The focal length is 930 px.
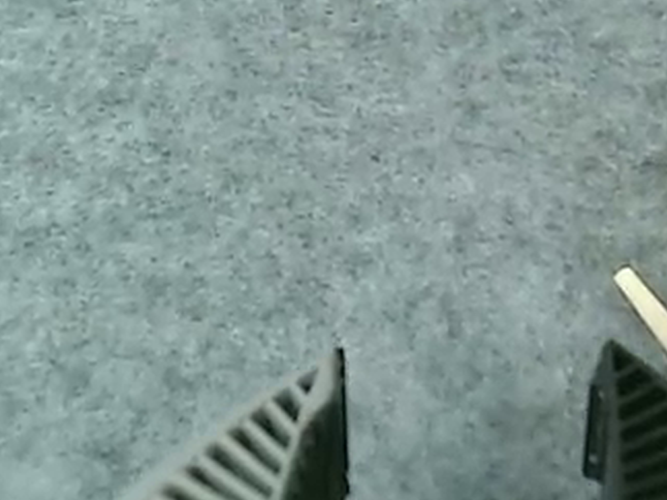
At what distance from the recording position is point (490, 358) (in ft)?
0.643

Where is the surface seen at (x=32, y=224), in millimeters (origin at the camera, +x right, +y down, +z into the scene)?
(-67, -6, 219)

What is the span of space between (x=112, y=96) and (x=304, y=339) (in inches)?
3.13

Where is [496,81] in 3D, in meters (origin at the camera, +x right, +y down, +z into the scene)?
(0.040, -0.041, 0.225)

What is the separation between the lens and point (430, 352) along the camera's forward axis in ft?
0.647

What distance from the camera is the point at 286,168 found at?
21.9 cm

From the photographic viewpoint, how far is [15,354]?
207 millimetres

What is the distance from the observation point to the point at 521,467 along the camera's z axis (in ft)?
0.611

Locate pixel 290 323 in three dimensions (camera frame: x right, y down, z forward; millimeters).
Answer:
(-9, 16, 203)

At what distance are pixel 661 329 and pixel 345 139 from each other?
85 mm

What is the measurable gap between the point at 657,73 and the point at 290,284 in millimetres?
104

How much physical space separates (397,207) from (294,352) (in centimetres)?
4.1

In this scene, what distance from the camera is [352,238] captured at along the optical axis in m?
0.209

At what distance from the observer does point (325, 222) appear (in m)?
0.212

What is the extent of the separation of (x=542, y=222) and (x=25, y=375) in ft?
0.379

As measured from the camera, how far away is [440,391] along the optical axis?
0.194m

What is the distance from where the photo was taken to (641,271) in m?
0.198
